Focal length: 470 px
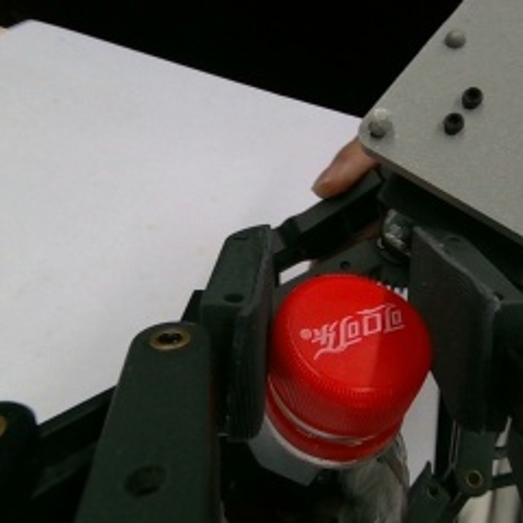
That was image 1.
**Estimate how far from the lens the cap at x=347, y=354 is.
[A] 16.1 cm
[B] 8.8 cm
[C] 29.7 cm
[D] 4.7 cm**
B

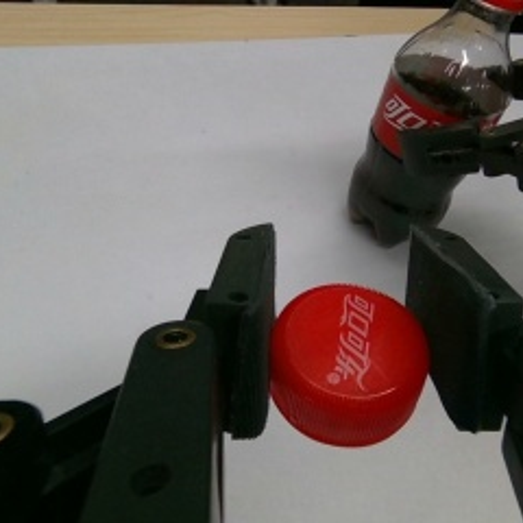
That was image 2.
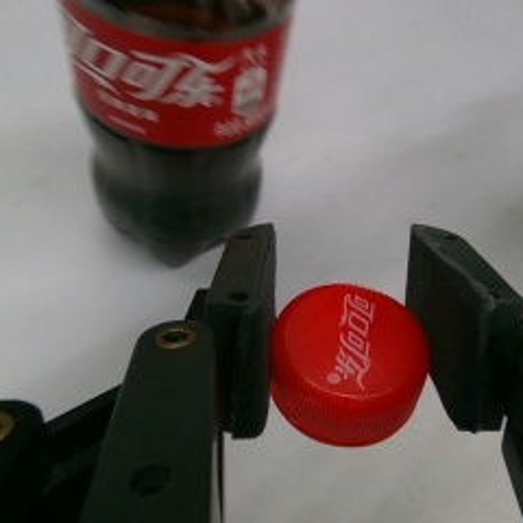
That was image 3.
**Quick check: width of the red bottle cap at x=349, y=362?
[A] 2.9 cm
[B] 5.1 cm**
A

